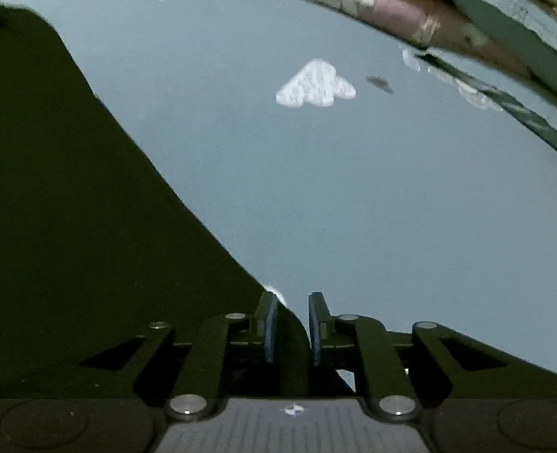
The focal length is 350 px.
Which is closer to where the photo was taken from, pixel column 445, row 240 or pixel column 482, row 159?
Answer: pixel column 445, row 240
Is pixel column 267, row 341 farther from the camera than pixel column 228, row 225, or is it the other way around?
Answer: pixel column 228, row 225
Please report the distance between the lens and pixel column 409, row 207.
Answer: 285 mm
